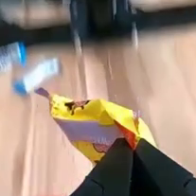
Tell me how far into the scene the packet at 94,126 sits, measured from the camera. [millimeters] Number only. 122
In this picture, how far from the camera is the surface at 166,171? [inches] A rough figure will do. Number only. 3
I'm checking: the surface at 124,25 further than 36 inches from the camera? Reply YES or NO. NO
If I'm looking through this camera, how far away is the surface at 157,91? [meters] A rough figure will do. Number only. 0.47
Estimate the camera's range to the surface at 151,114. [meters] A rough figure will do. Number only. 0.44
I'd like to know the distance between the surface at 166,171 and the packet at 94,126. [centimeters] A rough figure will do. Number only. 5
